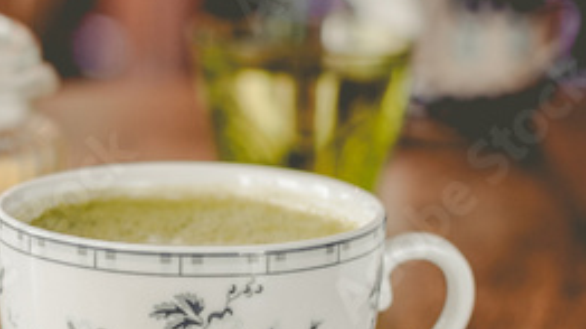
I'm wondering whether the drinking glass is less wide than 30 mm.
no
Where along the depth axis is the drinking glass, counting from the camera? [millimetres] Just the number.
633
